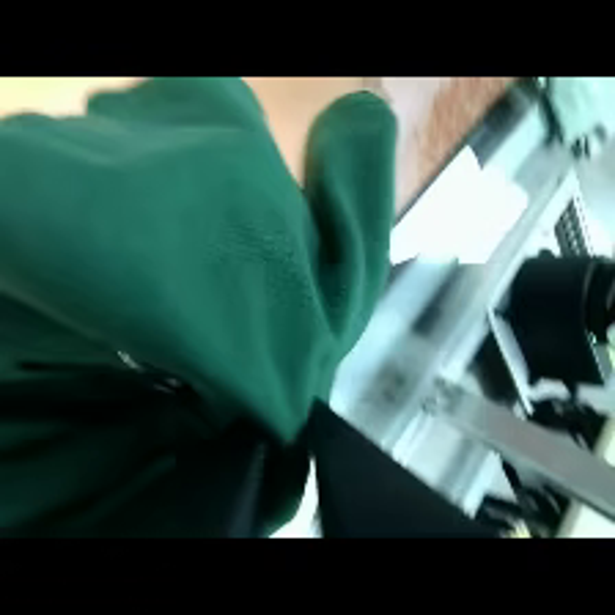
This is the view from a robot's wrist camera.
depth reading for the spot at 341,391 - 49.8 centimeters
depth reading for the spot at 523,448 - 47.7 centimeters
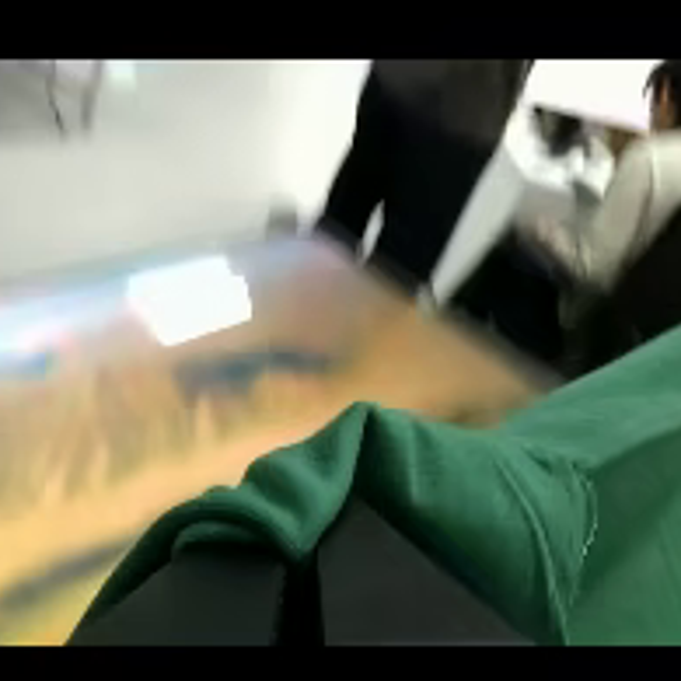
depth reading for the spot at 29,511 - 76.2 centimeters
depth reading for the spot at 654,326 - 151.2 centimeters
